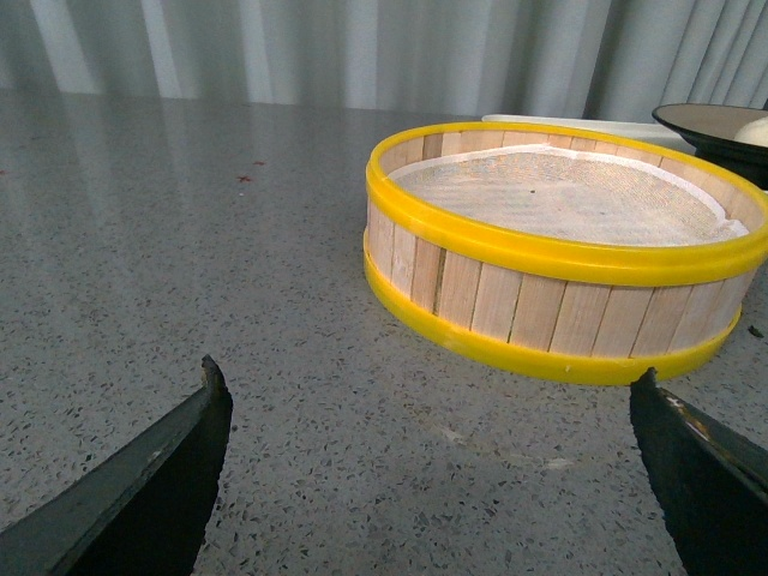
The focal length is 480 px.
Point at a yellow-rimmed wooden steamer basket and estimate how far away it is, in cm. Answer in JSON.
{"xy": [534, 305], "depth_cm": 20.1}
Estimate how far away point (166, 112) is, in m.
0.67
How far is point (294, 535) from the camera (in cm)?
14.9
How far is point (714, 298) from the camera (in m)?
0.20
